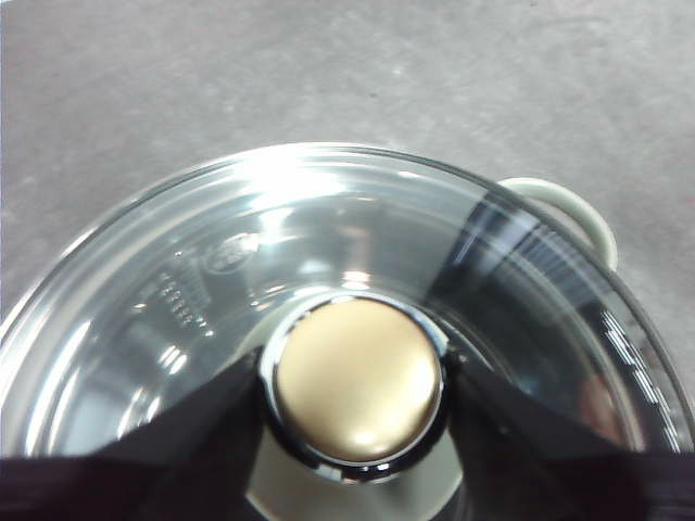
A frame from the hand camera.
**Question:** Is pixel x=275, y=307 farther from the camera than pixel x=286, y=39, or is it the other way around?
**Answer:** Pixel x=286, y=39.

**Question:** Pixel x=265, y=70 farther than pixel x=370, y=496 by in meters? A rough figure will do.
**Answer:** Approximately 0.32 meters.

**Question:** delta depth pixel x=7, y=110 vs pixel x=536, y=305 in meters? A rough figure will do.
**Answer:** Approximately 0.19 meters.

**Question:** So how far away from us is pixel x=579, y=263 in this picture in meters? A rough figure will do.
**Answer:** Approximately 0.20 meters.

